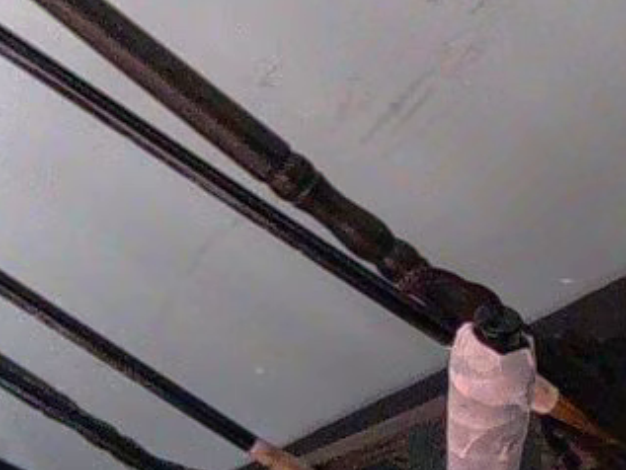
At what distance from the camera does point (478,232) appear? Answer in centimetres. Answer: 44.5 cm
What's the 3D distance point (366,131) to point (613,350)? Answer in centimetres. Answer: 19.7 cm
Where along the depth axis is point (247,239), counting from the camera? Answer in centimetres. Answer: 53.4 cm
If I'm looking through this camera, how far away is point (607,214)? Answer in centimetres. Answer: 39.9 cm
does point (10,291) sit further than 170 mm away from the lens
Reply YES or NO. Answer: YES
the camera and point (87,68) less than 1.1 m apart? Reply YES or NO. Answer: YES
